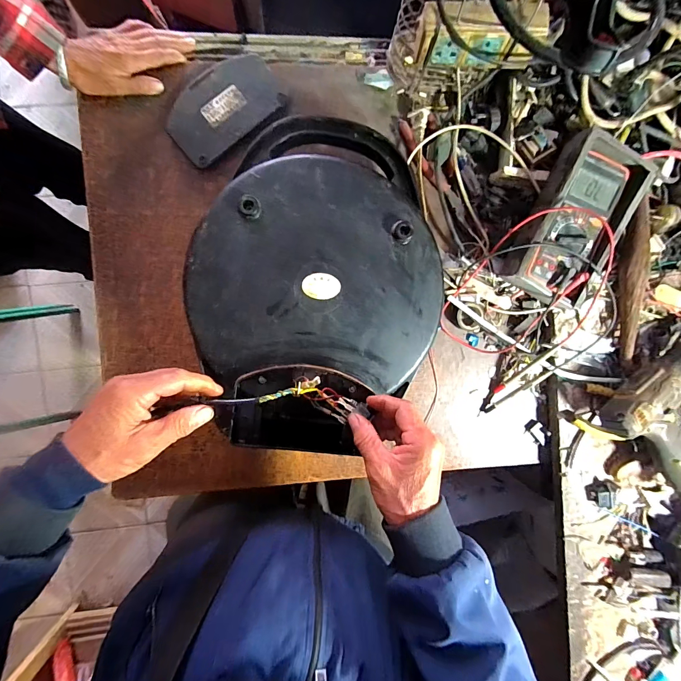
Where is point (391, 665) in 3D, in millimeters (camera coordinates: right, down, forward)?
(48, 309, 333)

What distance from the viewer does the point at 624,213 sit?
46.2cm

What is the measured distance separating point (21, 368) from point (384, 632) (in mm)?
1531

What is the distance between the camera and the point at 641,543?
0.539m

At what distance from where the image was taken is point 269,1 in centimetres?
84.0

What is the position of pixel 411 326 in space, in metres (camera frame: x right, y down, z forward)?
(0.086, -0.017, 0.425)

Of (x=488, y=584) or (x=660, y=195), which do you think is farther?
(x=660, y=195)

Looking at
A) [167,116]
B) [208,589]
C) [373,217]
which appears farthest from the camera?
[167,116]

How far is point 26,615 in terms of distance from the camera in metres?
1.212

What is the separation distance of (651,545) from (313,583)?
0.542 m

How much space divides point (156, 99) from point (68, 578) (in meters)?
1.624

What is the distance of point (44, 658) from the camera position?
3.721 ft

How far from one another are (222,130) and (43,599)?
1686 mm

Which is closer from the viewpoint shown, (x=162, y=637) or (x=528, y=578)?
(x=162, y=637)

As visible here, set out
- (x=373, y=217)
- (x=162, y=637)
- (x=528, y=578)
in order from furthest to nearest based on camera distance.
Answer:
(x=528, y=578) → (x=373, y=217) → (x=162, y=637)

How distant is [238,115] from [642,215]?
1.934ft

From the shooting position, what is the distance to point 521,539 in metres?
1.296

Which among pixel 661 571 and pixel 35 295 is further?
pixel 35 295

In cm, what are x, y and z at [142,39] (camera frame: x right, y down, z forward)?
(-25.7, -39.0, 45.6)

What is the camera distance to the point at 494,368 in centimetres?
54.4

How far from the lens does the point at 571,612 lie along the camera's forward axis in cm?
55.1

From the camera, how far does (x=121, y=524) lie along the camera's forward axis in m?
1.333

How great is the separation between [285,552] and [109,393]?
23.9 centimetres
